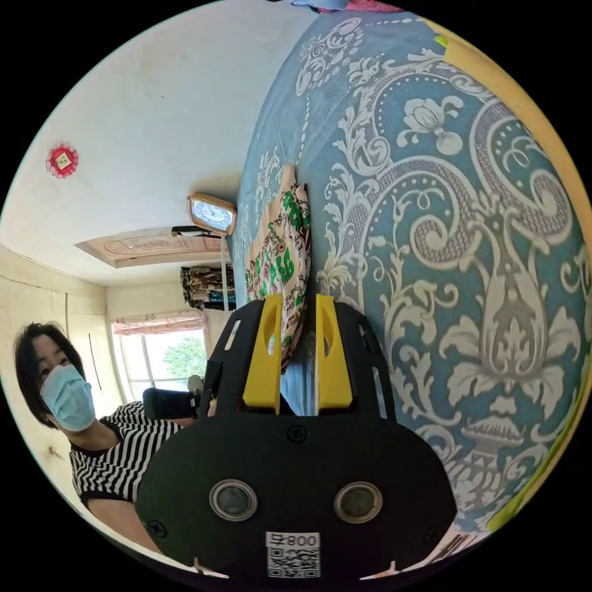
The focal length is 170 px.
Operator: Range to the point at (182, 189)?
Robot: 0.883 metres.
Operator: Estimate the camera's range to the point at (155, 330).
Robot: 2.888 metres.
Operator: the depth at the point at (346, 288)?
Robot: 0.187 metres.
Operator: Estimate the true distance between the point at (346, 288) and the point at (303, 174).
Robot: 0.217 metres.
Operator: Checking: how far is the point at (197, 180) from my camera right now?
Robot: 0.851 metres.
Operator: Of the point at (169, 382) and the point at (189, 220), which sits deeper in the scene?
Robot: The point at (169, 382).
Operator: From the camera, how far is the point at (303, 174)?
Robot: 0.251 metres.
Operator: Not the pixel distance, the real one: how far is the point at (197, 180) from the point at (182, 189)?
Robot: 0.139 metres.
